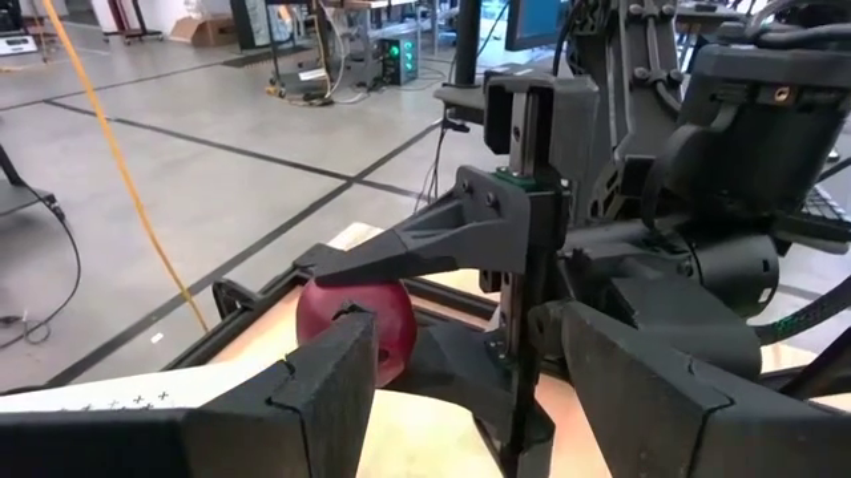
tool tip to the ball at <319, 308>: 6.6 centimeters
